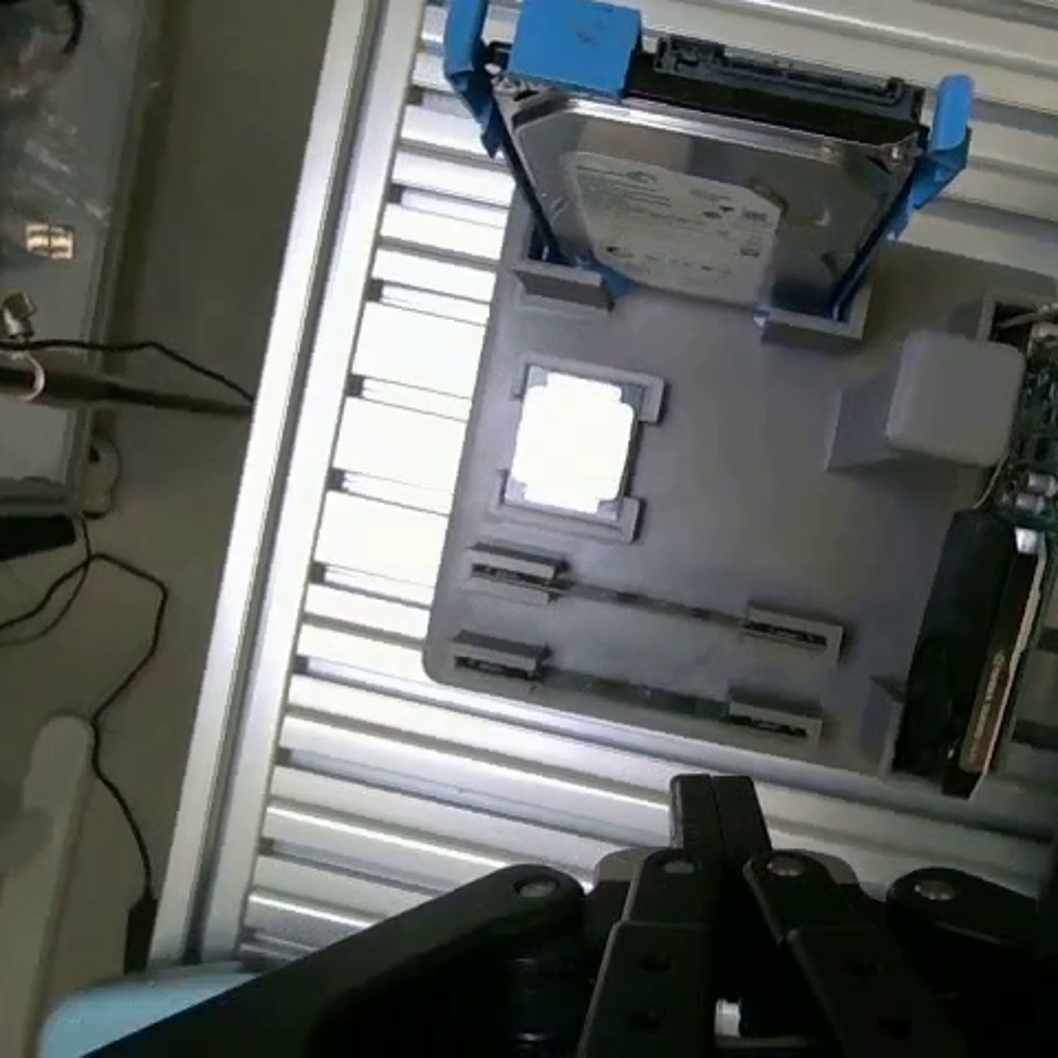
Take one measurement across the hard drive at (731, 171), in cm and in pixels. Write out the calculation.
Real span ≈ 10.9 cm
Edges: (479, 119), (913, 209)
Span in pixels = √((913 - 479)² + (209 - 119)²) = 443 px
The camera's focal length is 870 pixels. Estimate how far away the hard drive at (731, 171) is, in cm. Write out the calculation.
Distance from the camera = focal length × real span / span in pixels = 870 × 10.9 / 443 = 21.4 cm
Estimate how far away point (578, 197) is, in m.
0.252
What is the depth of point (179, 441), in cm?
127.0
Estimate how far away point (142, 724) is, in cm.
130.0
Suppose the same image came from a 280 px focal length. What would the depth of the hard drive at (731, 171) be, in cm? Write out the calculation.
Distance from the camera = focal length × real span / span in pixels = 280 × 10.9 / 443 = 6.9 cm
